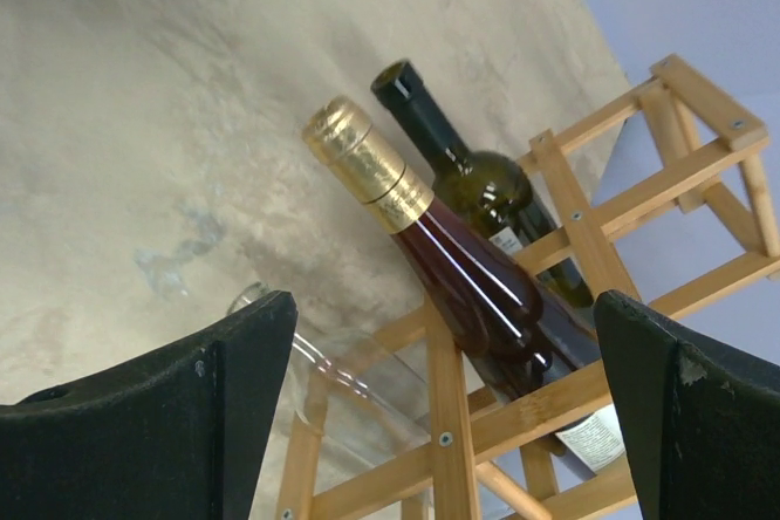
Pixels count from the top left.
(1) Looking at the image, is the rack at [582, 223] to the left or to the right of the gripper's fingertips?
Solution: right
(2) would moving the dark green bottle at [471, 180] left put more distance between it and the gripper? Return a boolean.
Solution: False
